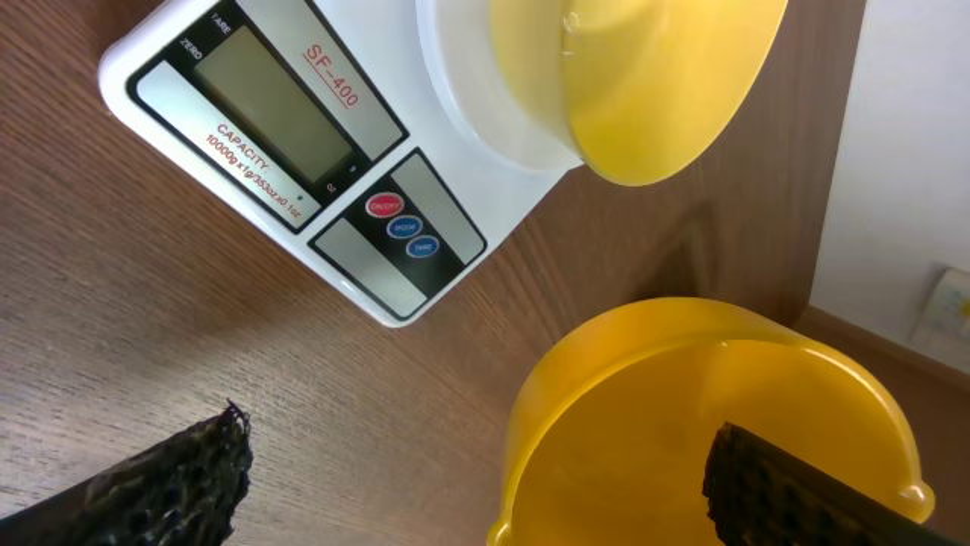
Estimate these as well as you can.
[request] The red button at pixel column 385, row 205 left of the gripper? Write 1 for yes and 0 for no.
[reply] 1
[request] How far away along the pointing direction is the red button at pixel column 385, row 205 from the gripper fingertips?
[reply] 11 centimeters
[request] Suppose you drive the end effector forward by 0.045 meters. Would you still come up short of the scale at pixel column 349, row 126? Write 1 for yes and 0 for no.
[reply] 1
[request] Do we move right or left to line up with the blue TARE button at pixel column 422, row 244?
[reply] Left
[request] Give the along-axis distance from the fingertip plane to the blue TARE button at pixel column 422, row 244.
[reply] 13 centimeters
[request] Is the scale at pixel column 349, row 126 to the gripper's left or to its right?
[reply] Left
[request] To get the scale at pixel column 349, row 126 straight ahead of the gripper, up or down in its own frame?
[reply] Up
